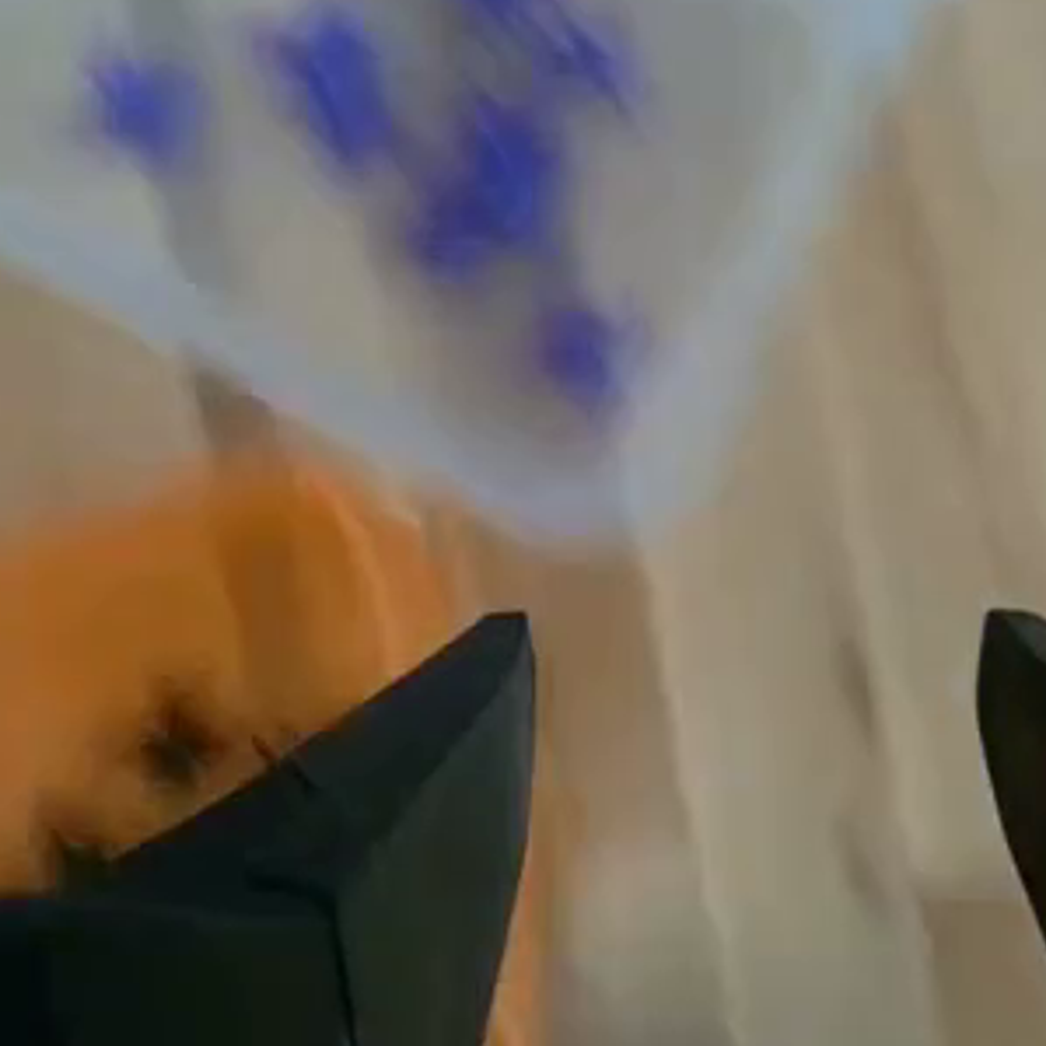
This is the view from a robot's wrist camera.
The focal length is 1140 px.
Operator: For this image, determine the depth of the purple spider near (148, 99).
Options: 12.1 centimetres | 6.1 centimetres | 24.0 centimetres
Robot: 24.0 centimetres
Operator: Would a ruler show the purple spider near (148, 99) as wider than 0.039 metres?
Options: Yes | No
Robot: No
